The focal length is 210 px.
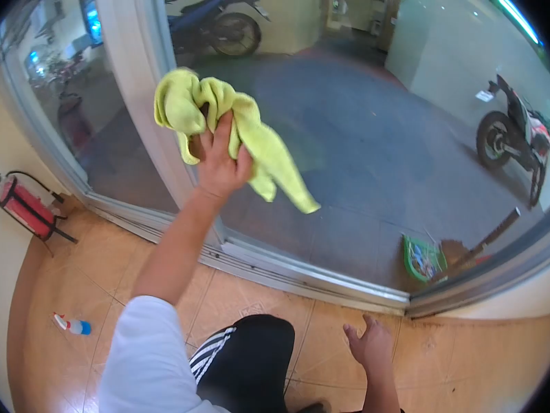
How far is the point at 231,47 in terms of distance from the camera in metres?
1.74

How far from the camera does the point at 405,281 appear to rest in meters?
0.77

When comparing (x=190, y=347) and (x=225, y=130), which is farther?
(x=190, y=347)

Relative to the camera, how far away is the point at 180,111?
0.19 meters

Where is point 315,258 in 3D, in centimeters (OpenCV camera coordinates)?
(16.4, 20.8, 83.1)

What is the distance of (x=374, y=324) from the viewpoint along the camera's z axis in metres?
0.37

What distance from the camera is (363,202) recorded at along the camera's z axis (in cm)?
99.8

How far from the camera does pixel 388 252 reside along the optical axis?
84.7 cm

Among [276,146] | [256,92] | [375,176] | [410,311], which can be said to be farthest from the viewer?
[256,92]

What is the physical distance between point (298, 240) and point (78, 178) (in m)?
1.30

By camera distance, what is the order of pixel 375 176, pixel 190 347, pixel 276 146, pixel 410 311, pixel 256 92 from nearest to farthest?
pixel 276 146
pixel 190 347
pixel 410 311
pixel 375 176
pixel 256 92

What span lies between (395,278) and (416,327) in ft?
0.88

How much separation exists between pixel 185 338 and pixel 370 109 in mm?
2007

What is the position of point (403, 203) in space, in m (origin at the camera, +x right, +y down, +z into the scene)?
(0.719, -0.024, 1.025)

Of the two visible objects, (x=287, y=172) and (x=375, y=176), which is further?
(x=375, y=176)

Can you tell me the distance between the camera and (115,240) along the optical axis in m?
0.82

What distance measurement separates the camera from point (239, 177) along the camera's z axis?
31.7 centimetres

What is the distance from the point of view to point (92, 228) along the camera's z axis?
875mm

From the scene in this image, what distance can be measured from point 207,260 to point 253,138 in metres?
0.67

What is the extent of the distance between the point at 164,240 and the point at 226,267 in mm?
501

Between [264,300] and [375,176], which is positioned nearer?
[264,300]

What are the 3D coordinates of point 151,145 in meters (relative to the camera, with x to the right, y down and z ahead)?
(-0.249, -0.128, 0.365)

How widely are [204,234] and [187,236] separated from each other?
2.9 centimetres
